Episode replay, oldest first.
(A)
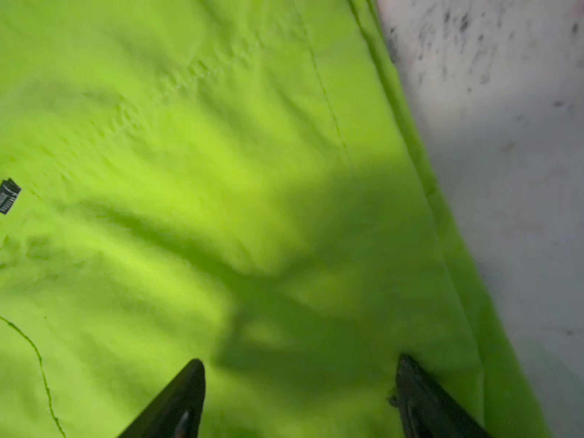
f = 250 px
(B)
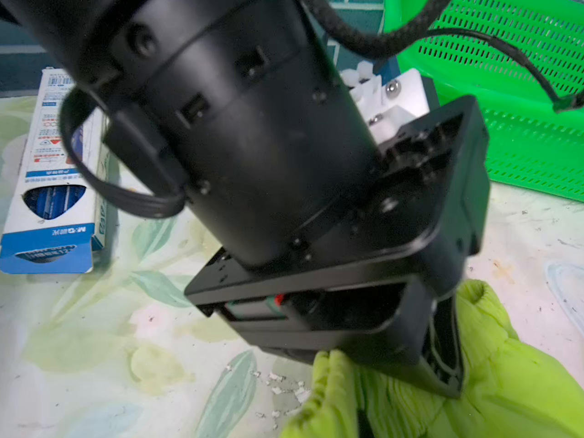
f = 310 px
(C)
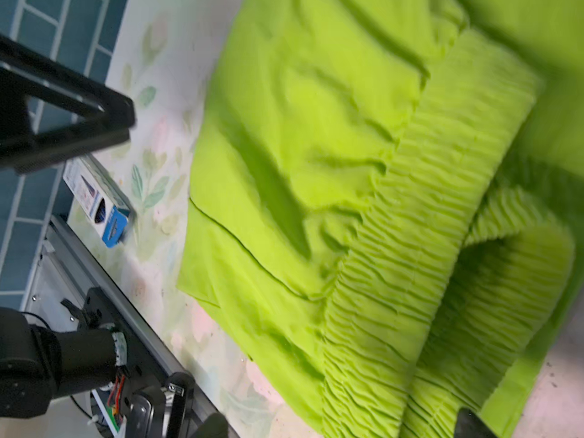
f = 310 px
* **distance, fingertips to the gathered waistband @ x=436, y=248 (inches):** 2.9
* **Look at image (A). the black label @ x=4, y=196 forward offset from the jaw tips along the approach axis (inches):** 2.6
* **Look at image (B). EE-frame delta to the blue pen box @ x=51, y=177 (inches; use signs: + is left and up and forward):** (+7.5, +1.3, +5.8)
